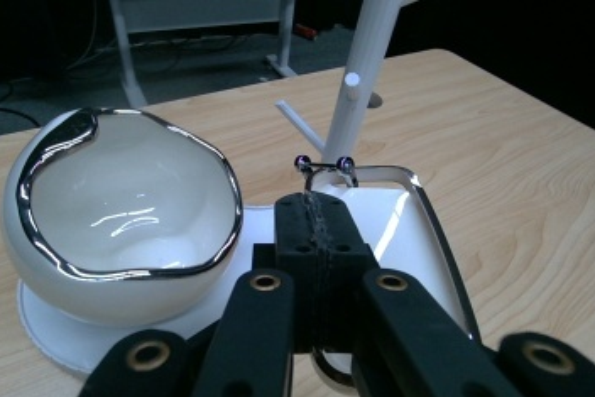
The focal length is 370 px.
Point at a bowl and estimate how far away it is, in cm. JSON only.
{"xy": [122, 206], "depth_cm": 26.2}
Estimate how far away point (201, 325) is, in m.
0.243
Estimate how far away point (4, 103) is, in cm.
146.9
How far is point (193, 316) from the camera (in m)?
0.247
